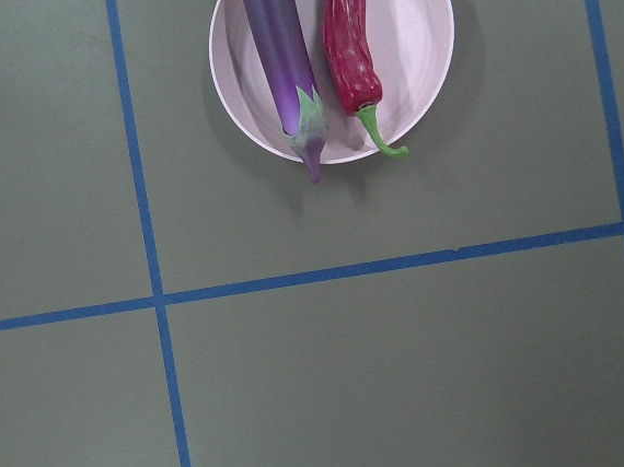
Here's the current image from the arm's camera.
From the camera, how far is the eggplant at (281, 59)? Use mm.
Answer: 394
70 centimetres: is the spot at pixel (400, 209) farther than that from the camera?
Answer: No.
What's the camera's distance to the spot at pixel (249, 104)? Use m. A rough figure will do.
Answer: 0.44
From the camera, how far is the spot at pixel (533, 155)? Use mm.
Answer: 410
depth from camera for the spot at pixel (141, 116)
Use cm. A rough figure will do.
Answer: 47
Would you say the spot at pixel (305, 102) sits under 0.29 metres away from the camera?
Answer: No.
